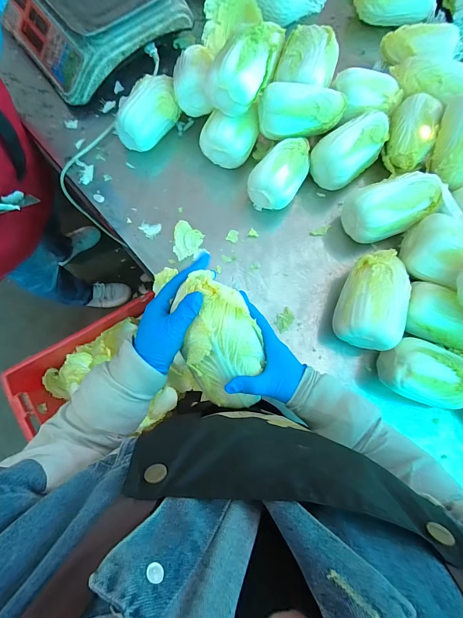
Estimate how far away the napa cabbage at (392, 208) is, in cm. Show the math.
Edges: (341, 223), (443, 185)
Physical size ~ 20.0 cm
Size in the image = sqrt((443 - 341)**2 + (223 - 185)**2) = 109 px
Focal length ~ 320 px
Distance = focal length * physical size / size in the image = 320 * 20.0 / 109 = 58.7 cm
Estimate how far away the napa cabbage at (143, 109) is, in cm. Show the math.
Edges: (146, 74), (146, 151)
Physical size ~ 15.5 cm
Size in the image = 151 - 74 = 77 px
Distance = focal length * physical size / size in the image = 320 * 15.5 / 77 = 64.4 cm
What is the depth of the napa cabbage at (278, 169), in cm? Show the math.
Edges: (309, 142), (252, 205)
Physical size ~ 16.2 cm
Size in the image = sqrt((309 - 252)**2 + (205 - 142)**2) = 85 px
Distance = focal length * physical size / size in the image = 320 * 16.2 / 85 = 61.0 cm
